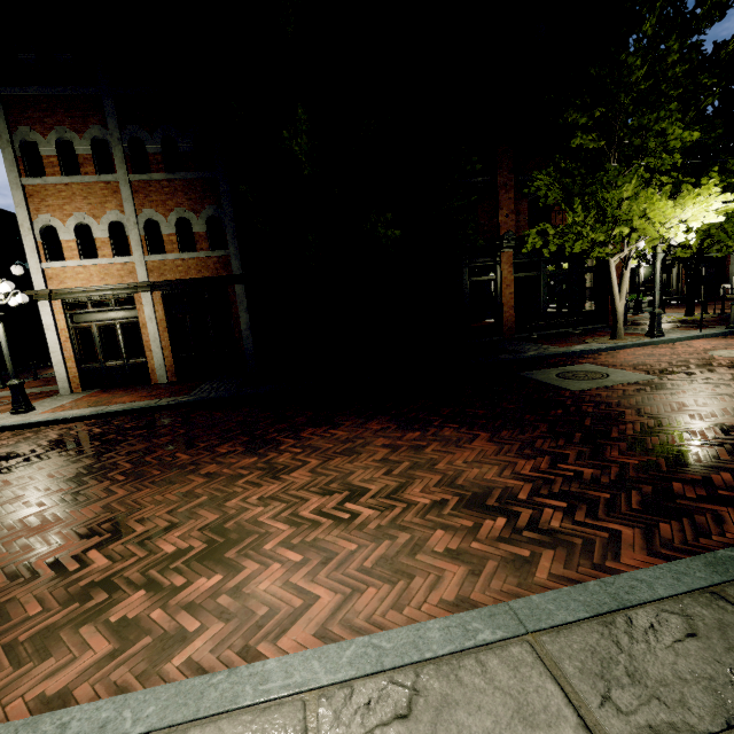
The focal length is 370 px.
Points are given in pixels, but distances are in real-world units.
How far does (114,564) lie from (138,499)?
1338 millimetres

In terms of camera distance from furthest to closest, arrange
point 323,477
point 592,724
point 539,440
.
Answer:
point 539,440 → point 323,477 → point 592,724

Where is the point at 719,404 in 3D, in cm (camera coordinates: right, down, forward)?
(558, 59, 580)

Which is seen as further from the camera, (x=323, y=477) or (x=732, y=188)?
(x=732, y=188)

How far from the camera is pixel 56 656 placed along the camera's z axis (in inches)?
95.8

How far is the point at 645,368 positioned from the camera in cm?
852

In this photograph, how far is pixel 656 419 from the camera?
5457 mm

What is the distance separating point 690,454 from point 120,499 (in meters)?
6.90

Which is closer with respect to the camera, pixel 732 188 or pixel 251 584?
pixel 251 584

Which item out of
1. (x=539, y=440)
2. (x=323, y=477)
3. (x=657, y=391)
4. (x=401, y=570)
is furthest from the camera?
(x=657, y=391)

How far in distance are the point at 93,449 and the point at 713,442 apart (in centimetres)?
952

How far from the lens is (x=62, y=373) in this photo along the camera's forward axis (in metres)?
12.1

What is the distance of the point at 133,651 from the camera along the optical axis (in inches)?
94.9

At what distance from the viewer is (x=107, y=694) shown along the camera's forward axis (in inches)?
84.5

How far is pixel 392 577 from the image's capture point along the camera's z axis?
9.31ft

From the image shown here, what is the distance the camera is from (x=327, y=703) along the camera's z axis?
1842 mm

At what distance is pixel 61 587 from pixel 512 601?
3596mm

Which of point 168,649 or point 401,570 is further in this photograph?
point 401,570

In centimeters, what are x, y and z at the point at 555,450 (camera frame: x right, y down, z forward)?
(244, 108, 475)

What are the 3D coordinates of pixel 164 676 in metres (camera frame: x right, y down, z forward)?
(-1.23, 1.87, 2.22)

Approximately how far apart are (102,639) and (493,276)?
1546 cm

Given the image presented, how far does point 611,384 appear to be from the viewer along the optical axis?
24.4ft

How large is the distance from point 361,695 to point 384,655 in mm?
233
